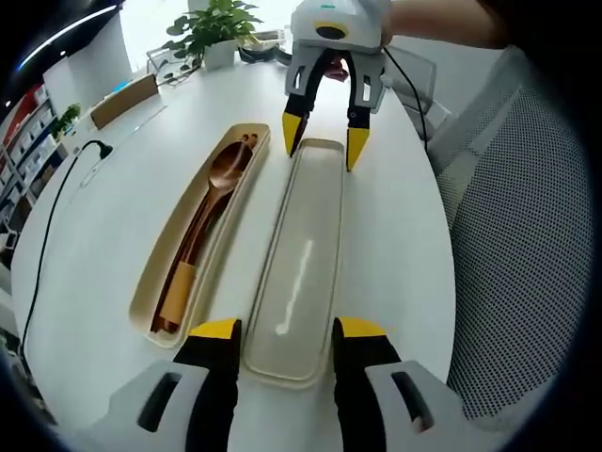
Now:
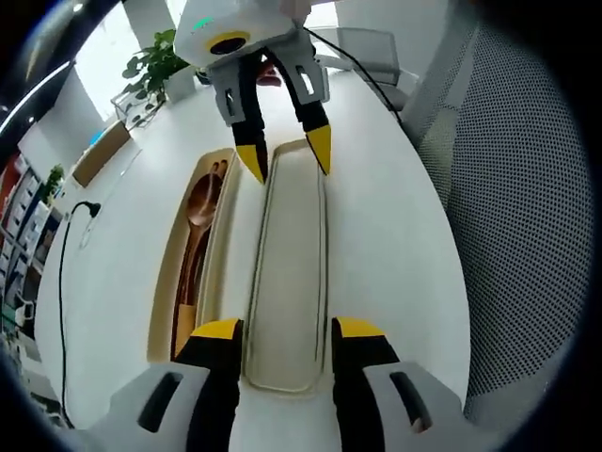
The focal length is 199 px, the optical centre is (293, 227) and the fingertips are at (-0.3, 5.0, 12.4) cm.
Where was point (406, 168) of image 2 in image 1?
[423, 189]
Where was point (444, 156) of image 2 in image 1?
[458, 191]
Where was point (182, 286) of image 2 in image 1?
[187, 243]
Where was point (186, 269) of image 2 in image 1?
[195, 228]
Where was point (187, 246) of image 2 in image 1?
[201, 205]
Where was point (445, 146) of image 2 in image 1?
[460, 184]
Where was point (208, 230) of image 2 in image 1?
[228, 194]
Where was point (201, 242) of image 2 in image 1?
[218, 204]
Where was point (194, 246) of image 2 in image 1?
[208, 206]
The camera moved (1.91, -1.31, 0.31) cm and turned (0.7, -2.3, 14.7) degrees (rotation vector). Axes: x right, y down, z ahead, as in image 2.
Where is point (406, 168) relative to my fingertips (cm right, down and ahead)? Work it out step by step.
Same point in image 1: (423, 189)
Lens distortion: too large to triangulate
Depth by eye ≈ 18.3 cm
Right of the camera ≈ 12.3 cm
Down from the camera ≈ -6.4 cm
From the fingertips = (right, down, depth) - fingertips = (12.3, -6.4, 18.3) - (-0.3, 5.0, 12.4) = (12.6, -11.4, 5.9) cm
Between the fingers? no
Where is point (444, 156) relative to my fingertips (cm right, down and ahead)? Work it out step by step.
Same point in image 1: (458, 191)
Lens distortion: too large to triangulate
Depth by eye ≈ 17.6 cm
Right of the camera ≈ 18.2 cm
Down from the camera ≈ -8.4 cm
From the fingertips = (right, down, depth) - fingertips = (18.2, -8.4, 17.6) - (-0.3, 5.0, 12.4) = (18.5, -13.4, 5.2) cm
Between the fingers? no
